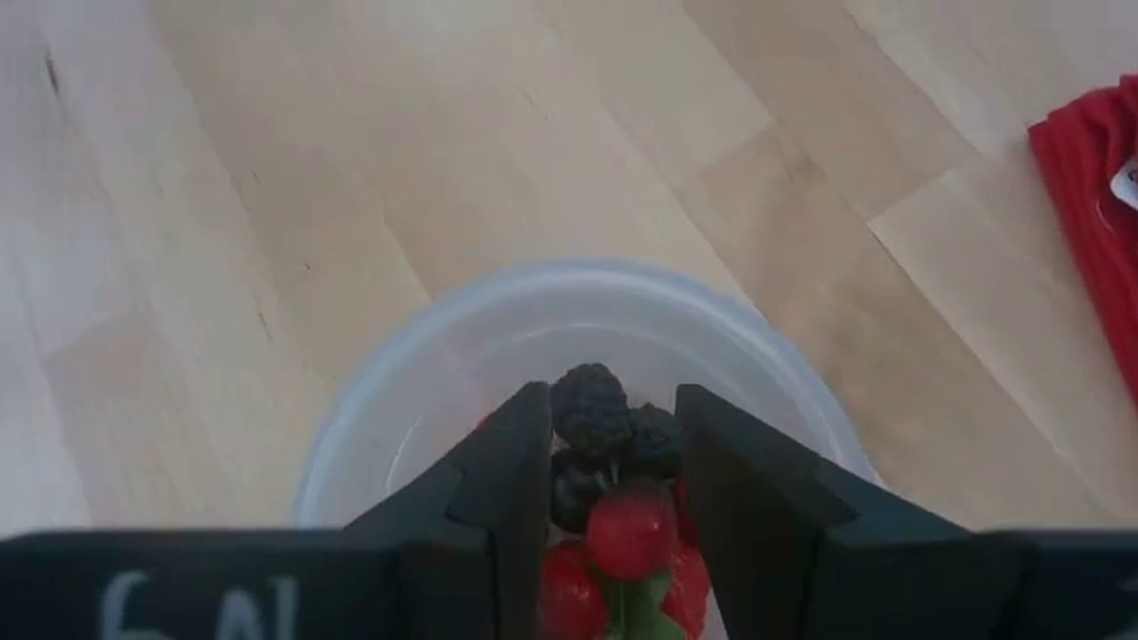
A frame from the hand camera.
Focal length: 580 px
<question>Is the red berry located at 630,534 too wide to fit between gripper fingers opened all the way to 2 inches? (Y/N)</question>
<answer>N.</answer>
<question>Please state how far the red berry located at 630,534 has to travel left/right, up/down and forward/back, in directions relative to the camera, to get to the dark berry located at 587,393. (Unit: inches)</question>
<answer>0.4 inches to the left, 1.2 inches up, 0.9 inches forward.</answer>
